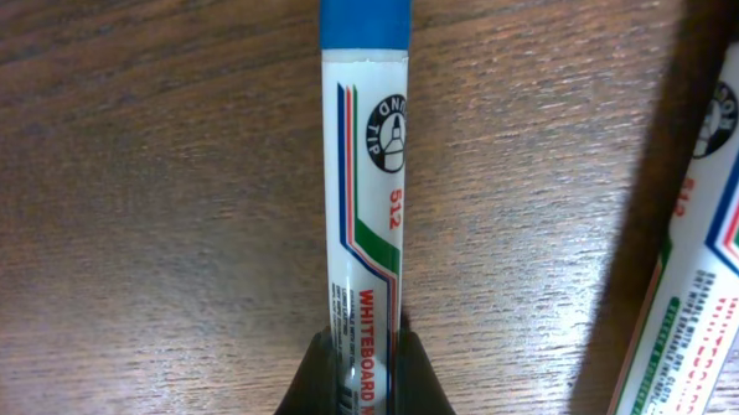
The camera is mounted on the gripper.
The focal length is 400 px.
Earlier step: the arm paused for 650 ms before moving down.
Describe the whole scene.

A white whiteboard marker with a blue end lies between two dark gripper fingers at the bottom of the photo, over a brown wood-grain surface. Part of another white marker with colored stripes shows at the right edge.

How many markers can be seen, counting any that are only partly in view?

Two markers

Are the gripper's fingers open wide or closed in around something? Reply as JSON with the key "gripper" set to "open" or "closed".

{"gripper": "closed"}

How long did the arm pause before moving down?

650 ms

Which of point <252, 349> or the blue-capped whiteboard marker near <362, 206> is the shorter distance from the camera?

blue-capped whiteboard marker near <362, 206>

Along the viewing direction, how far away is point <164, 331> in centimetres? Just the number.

10.5

